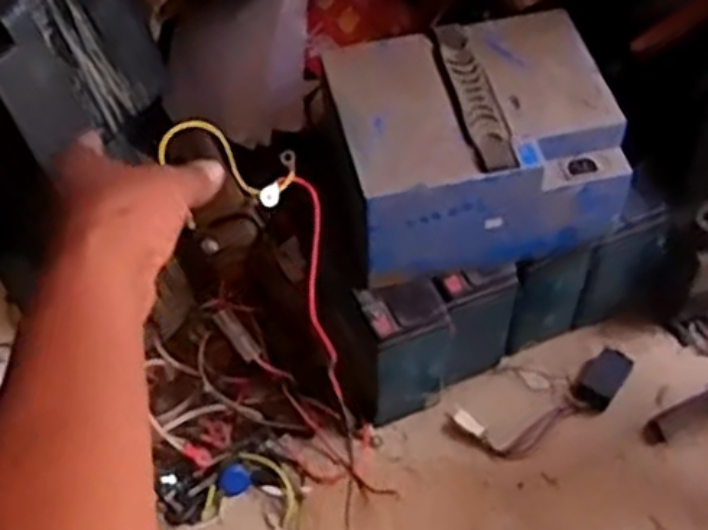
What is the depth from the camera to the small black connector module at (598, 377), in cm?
96.7
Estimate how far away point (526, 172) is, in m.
0.810
